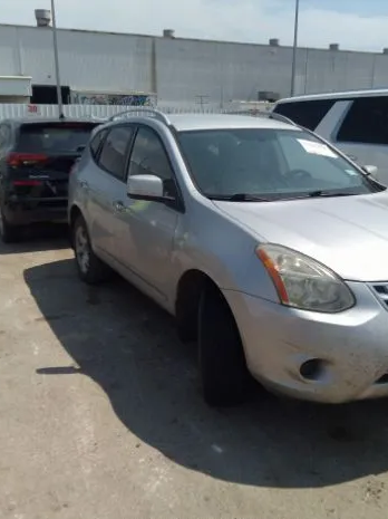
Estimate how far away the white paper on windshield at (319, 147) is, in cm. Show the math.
Edge pixels: (297, 139), (337, 157)
True size ≈ 34.2 cm
Size in pixels = √((337 - 297)² + (157 - 139)²) = 44 px
Focal length ≈ 540 px
Depth = focal length × true size / size in pixels = 540 × 34.2 / 44 = 419.7 cm
